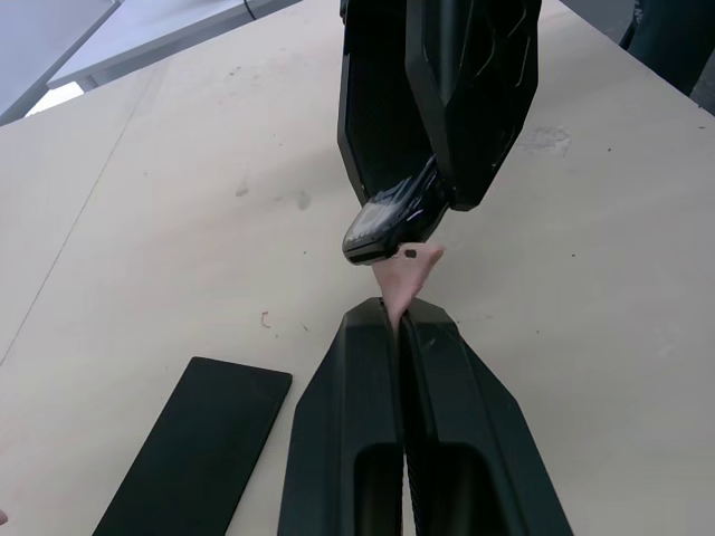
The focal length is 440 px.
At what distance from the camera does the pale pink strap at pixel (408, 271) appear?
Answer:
85 mm.
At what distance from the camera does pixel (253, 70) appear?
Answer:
433 mm.
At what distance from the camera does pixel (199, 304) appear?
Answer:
229 mm.
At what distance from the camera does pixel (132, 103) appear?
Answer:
505 mm.
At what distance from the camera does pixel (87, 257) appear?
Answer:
306 mm.
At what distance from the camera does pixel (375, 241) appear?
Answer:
90 mm.
